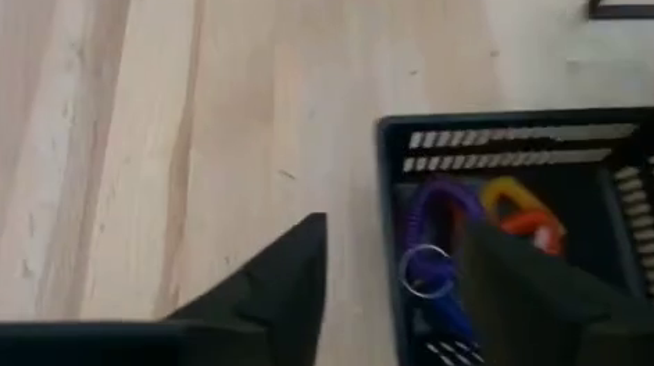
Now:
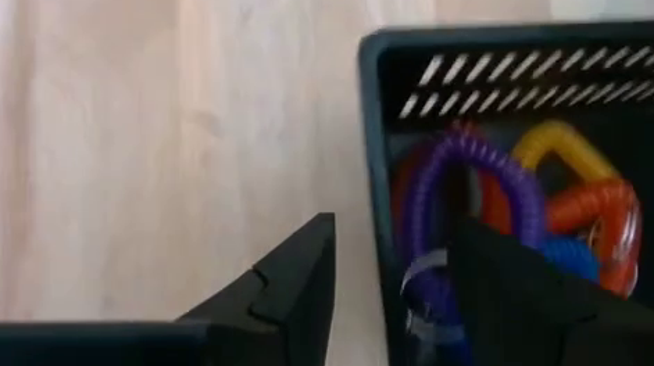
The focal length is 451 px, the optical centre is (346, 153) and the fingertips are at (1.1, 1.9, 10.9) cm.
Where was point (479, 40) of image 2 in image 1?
[451, 120]
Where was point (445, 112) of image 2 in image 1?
[433, 169]
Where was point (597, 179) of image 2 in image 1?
[531, 209]
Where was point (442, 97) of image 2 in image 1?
[429, 159]
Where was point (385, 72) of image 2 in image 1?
[390, 141]
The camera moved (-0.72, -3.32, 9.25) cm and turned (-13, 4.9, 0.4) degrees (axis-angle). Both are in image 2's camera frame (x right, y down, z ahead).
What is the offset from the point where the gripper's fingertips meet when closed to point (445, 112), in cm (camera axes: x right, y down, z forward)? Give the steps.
Match in image 1: (433, 169)
Lens distortion: small
Without the rotation = (433, 169) rotated by (13, -4.9, -0.4) degrees = (394, 66)
Parallax in x = 394 − 445 = -51 px
Pixels from centre = 394 − 346 = 48 px
Depth = (focal length × move right − pixels from centre × move ahead) / parallax = (451 × (-0.72) − 48 × 9.25) / (-51) = (-324.72 − 444) / (-51) = -768.72 / (-51) = 15.1 cm
Right of the camera = (x − centre x) × depth / focal length = (445 − 346) × 15.1 / 451 = 3.3 cm
Down from the camera = (y − centre y) × depth / focal length = (112 − 153) × 15.1 / 451 = -1.4 cm
Offset = (right, down, depth) − fingertips = (3.3, -1.4, 15.1) − (1.1, 1.9, 10.9) = (2.2, -3.3, 4.2) cm
Between the fingers? no
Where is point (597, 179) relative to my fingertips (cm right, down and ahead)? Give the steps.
Match in image 1: (531, 209)
Lens distortion: small
Without the rotation = (531, 209) rotated by (13, -4.9, -0.4) degrees = (487, 105)
Parallax in x = 487 − 597 = -110 px
Pixels from centre = 487 − 346 = 141 px
Depth = (focal length × move right − pixels from centre × move ahead) / parallax = (451 × (-0.72) − 141 × 9.25) / (-110) = (-324.72 − 1304.25) / (-110) = -1628.97 / (-110) = 14.8 cm
Right of the camera = (x − centre x) × depth / focal length = (597 − 346) × 14.8 / 451 = 8.2 cm
Down from the camera = (y − centre y) × depth / focal length = (179 − 153) × 14.8 / 451 = 0.9 cm
Offset = (right, down, depth) − fingertips = (8.2, 0.9, 14.8) − (1.1, 1.9, 10.9) = (7.1, -1.0, 3.9) cm
Between the fingers? no
